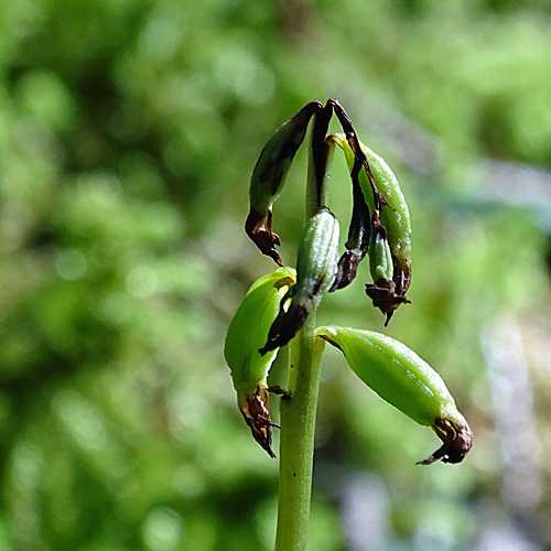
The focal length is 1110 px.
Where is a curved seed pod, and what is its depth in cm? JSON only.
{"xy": [250, 356], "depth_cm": 7.0}
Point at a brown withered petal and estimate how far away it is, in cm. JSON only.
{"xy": [259, 419], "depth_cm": 6.9}
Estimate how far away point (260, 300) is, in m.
0.071
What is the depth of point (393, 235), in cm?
6.8
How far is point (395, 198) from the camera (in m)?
0.068
